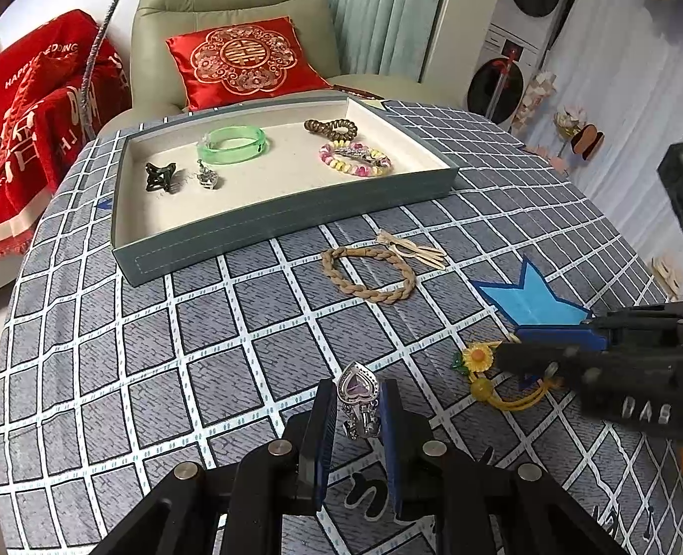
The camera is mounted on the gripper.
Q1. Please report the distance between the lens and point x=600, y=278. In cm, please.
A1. 25.9 cm

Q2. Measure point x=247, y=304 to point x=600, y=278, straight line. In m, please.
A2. 0.355 m

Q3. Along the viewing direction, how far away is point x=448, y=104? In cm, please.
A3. 78.7 cm

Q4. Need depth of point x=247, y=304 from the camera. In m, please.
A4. 0.181 m

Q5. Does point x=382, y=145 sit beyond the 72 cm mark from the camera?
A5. no

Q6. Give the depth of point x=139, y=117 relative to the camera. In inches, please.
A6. 20.9 in

